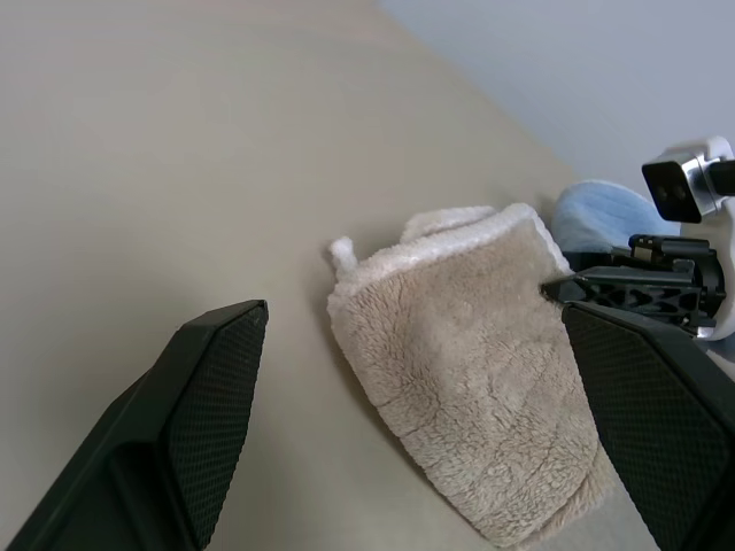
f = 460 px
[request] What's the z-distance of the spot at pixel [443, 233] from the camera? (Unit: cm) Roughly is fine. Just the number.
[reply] 21
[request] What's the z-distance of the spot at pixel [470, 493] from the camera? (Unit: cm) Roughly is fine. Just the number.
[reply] 15
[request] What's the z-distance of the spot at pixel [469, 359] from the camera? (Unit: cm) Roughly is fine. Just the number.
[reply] 18
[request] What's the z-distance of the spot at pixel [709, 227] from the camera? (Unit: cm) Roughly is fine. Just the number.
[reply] 25
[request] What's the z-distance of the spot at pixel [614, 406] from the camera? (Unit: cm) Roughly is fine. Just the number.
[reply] 8
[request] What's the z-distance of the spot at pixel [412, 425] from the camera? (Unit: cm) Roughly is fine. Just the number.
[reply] 16
